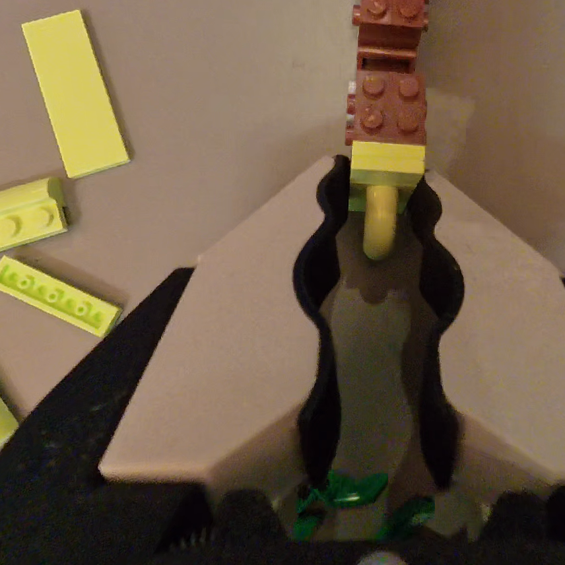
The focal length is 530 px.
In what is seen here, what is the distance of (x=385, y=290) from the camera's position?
0.148 m

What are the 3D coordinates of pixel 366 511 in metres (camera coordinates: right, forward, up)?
(0.023, 0.143, -0.058)

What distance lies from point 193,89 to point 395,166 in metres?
0.076

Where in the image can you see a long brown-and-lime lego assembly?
[389,57]

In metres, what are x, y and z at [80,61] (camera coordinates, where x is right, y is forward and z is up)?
(-0.055, 0.159, 0.064)

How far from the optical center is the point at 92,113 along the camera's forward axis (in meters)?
0.157

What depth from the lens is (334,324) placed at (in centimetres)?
14.9

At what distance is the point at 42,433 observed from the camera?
78mm

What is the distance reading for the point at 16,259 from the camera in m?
0.158

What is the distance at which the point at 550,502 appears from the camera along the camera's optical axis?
2.40 inches

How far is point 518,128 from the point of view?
0.485 ft

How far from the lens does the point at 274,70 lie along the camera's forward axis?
6.18 inches
